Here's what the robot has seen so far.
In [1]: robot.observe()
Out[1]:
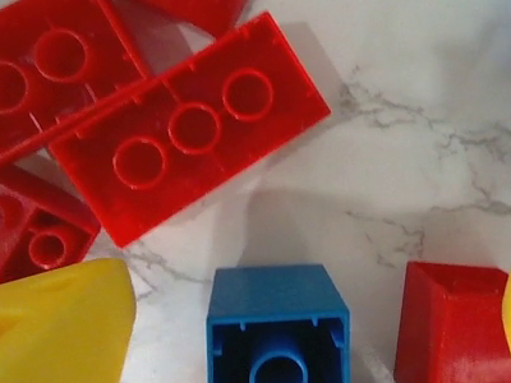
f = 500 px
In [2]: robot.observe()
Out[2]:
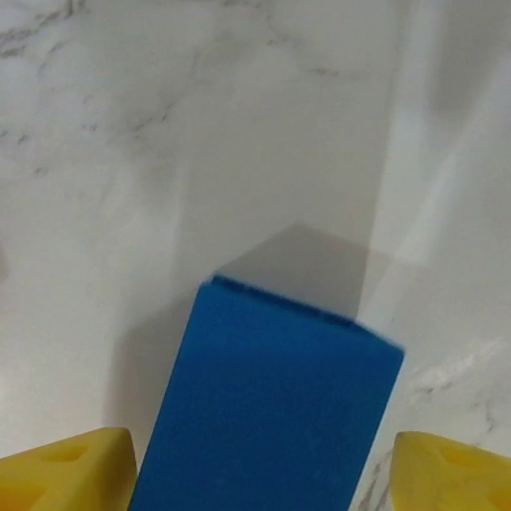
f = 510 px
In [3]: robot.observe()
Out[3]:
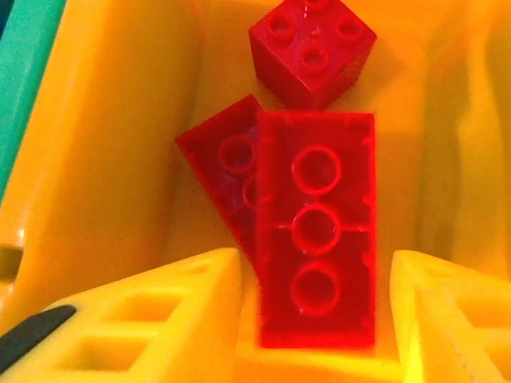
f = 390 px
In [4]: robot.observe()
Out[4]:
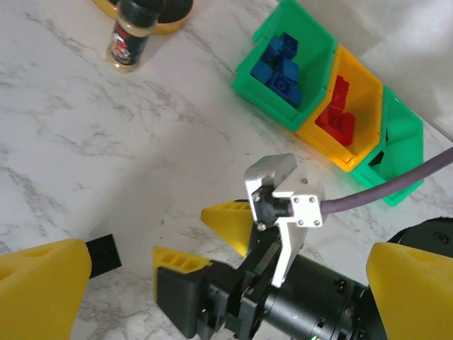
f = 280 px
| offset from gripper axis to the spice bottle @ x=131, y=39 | 10.5 cm left, 4.8 cm up |
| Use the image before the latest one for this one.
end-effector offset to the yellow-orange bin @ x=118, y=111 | 5.1 cm left, 3.3 cm up, 2.1 cm forward |
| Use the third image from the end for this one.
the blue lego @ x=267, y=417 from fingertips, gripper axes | 0.1 cm right, 2.1 cm up, 1.2 cm back |
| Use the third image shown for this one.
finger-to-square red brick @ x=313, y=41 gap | 7.3 cm |
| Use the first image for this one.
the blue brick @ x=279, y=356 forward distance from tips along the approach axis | 1.1 cm |
